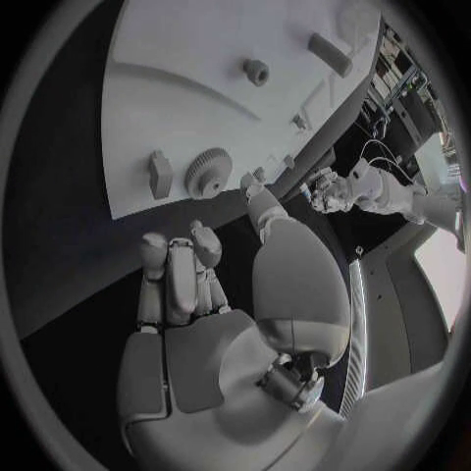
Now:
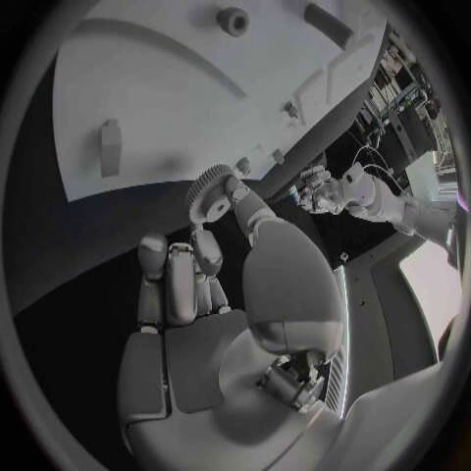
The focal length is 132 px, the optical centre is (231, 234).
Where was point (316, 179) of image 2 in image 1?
[324, 180]
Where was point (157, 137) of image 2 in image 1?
[191, 161]
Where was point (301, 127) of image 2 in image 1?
[308, 132]
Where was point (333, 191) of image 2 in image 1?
[341, 190]
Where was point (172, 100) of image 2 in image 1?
[205, 131]
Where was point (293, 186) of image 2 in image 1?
[304, 184]
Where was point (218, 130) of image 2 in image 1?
[239, 149]
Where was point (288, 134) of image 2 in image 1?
[297, 141]
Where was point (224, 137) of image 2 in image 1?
[243, 154]
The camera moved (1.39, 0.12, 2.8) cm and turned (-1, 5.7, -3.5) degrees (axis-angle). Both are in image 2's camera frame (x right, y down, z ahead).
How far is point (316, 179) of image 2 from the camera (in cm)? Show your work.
Match in image 1: (324, 180)
Lens distortion: too large to triangulate
Depth by eye ~ 24.1 cm
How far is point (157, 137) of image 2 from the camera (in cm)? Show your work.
Match in image 1: (191, 161)
Lens distortion: too large to triangulate
Depth by eye ~ 9.0 cm
